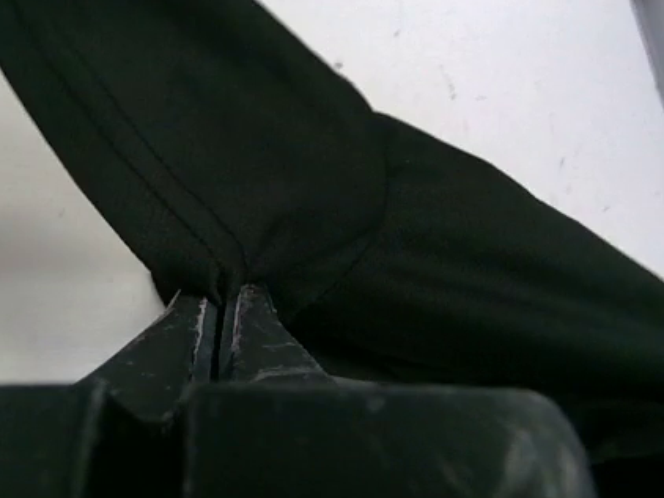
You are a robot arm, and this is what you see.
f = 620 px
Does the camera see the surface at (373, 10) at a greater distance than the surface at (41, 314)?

yep

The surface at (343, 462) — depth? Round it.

roughly 0.03 m

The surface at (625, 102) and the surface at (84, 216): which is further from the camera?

the surface at (625, 102)

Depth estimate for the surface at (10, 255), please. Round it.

roughly 0.35 m

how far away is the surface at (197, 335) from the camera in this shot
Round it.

roughly 0.10 m

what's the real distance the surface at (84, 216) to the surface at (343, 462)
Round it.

roughly 0.38 m

